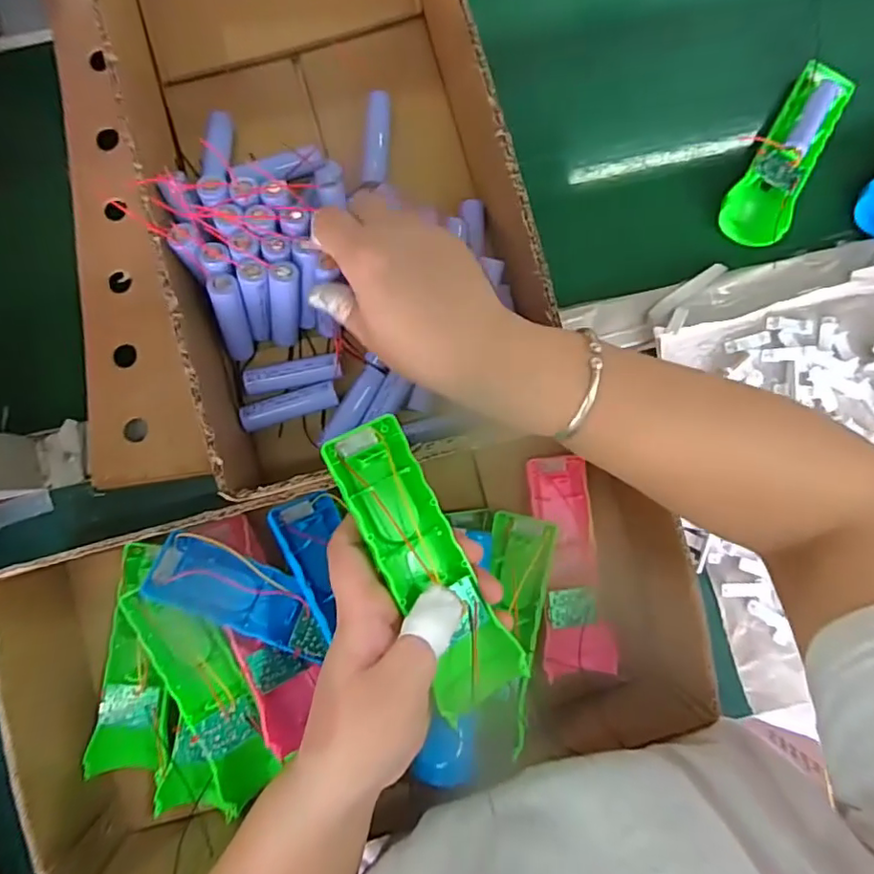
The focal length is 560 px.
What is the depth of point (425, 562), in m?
0.28
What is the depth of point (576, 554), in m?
0.40
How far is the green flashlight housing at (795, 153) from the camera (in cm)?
45.6
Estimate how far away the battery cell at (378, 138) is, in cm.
41.7
